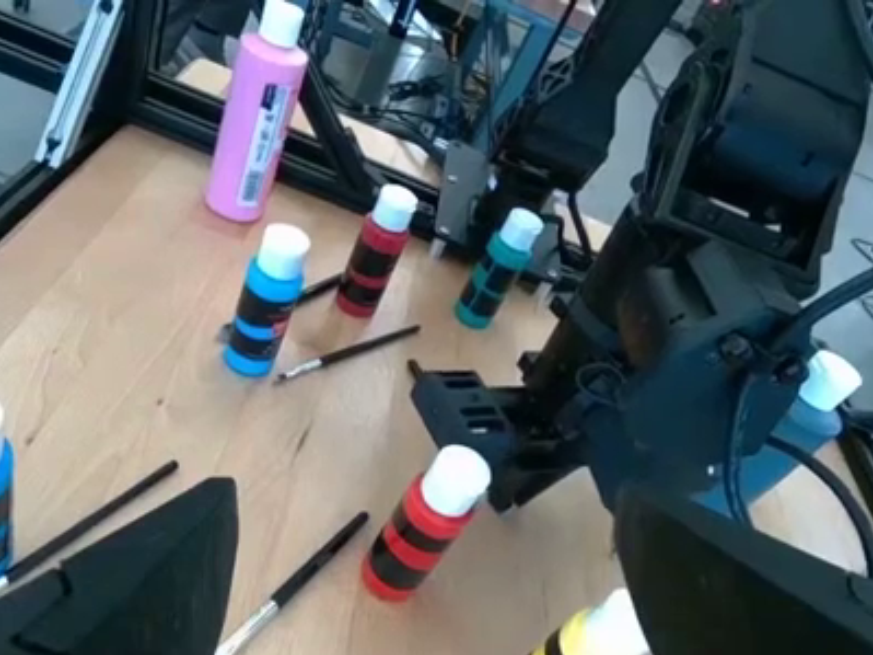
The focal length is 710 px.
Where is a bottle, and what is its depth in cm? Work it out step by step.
Location: (272, 62)
Edge pixels: (226, 102), (290, 119)
Size in the image = sqrt((290 - 226)**2 + (119 - 102)**2) = 66 px
Real size ~ 4.8 cm
Depth = focal length * real size / size in the image = 710 * 4.8 / 66 = 51.6 cm
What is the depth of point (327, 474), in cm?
42.8
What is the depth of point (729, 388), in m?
0.268
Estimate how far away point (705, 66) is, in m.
0.296
